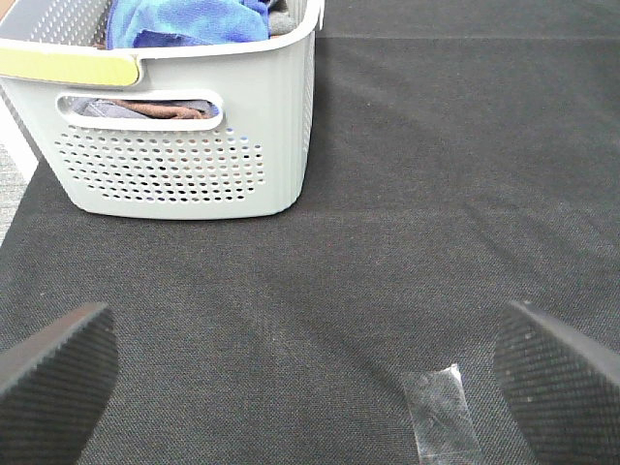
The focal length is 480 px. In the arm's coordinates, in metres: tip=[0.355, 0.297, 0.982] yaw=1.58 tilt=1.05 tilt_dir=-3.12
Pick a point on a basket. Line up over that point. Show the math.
Basket: at (185, 145)
Where the gripper would land: below the image
Offset right in the image ≈ -0.097 m
Offset up in the image ≈ 0.232 m
Image right, in the arm's axes = (cos(yaw), sin(yaw)) = (cos(1.58), sin(1.58)) = (-0.009, 1.000)
Image up, in the arm's axes = (-sin(yaw), cos(yaw)) = (-1.000, -0.009)
Move = offset right · image right + offset up · image up = -0.097 · (-0.009, 1.000) + 0.232 · (-1.000, -0.009) = (-0.231, -0.099) m
New position = tip + move = (0.355, 0.297) + (-0.231, -0.099) = (0.124, 0.198) m
Length of the move = √((-0.231)² + (-0.099)²) = 0.251 m
Lined up before moving (within 0.02 m)? 0.251 ≥ 0.02, so no
